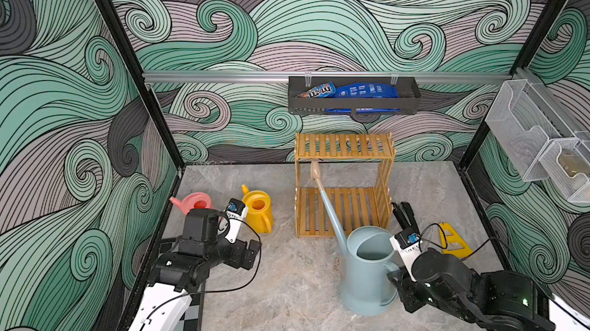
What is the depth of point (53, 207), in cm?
66.1
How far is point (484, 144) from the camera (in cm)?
114.4
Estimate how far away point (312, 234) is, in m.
0.998
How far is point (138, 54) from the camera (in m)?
0.925
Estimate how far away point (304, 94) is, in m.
0.947
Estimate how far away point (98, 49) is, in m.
0.807
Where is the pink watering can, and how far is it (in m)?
(196, 200), 0.969 m
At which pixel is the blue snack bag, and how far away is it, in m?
(366, 89), 0.934 m
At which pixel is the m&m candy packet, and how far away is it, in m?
(328, 90), 0.932 m
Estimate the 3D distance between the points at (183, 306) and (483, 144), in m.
1.159
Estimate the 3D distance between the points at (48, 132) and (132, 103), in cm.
34.4
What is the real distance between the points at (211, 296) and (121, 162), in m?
0.485
